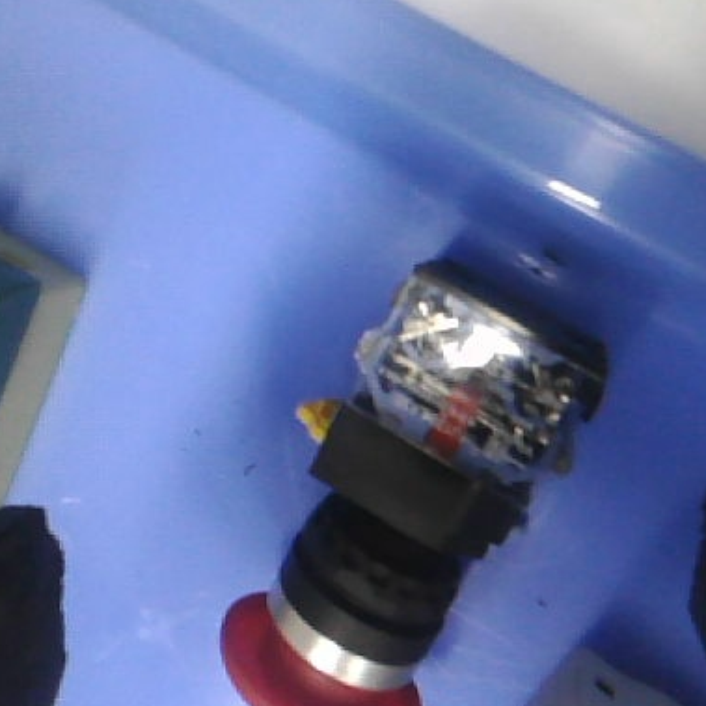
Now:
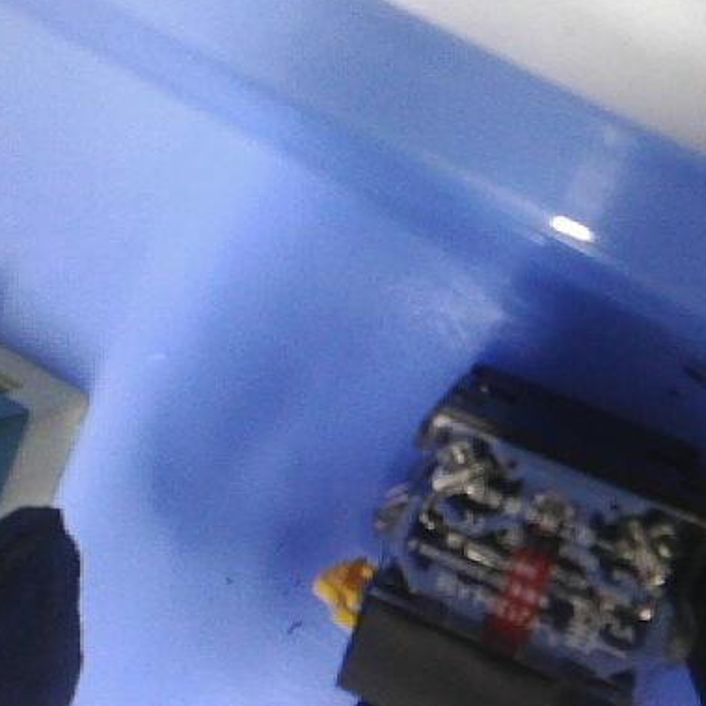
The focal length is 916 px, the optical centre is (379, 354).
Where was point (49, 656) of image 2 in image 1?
on the gripper
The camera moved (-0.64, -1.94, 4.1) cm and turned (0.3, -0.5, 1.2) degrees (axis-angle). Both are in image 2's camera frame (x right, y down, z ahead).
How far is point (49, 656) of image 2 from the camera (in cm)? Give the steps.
Match in image 1: it moves with the camera, so can't triangulate
Estimated depth: about 10.6 cm
